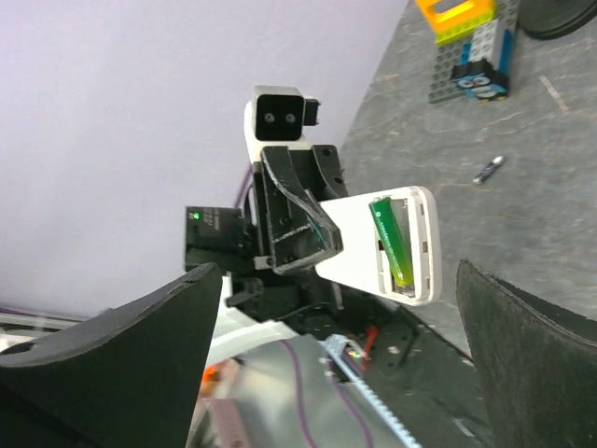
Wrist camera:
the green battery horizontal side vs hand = right
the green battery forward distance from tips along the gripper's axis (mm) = 31
